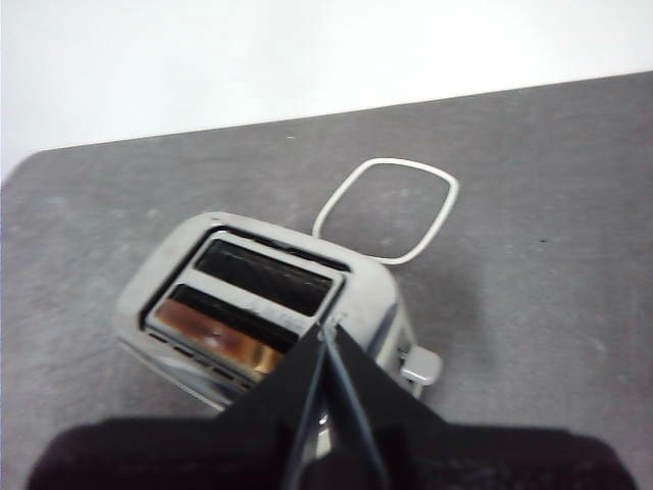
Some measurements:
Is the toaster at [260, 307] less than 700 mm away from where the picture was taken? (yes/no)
Yes
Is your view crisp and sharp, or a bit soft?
It's a bit soft, with blur most noticeable towards the left side and on the gripper at the bottom.
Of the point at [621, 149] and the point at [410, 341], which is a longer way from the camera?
The point at [621, 149]
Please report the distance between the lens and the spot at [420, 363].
367 mm
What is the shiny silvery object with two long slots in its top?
It's a toaster.
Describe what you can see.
A shiny two-slot toaster sits on a grey surface with a looped white cord behind it, a white area beyond, and a dark gripper reaching in from the bottom.
